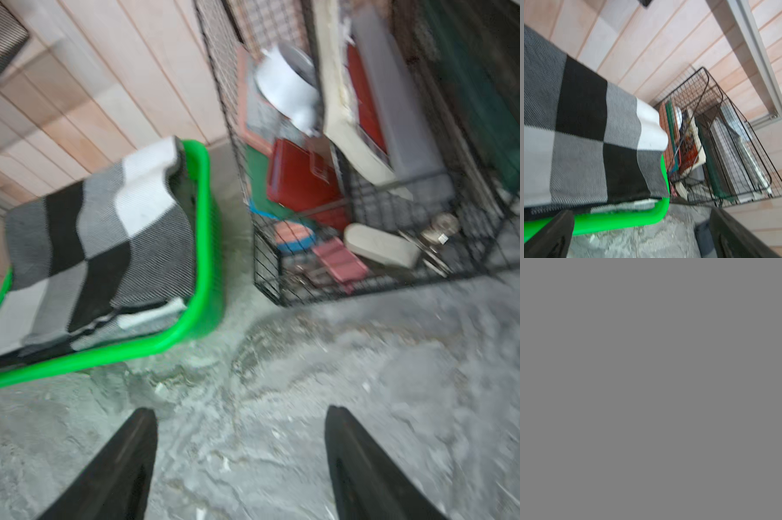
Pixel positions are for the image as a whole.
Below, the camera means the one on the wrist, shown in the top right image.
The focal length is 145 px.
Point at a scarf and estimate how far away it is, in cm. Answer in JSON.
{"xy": [539, 134], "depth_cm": 19.0}
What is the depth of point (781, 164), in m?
0.60
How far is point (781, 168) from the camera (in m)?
0.60
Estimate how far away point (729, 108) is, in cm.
52.1
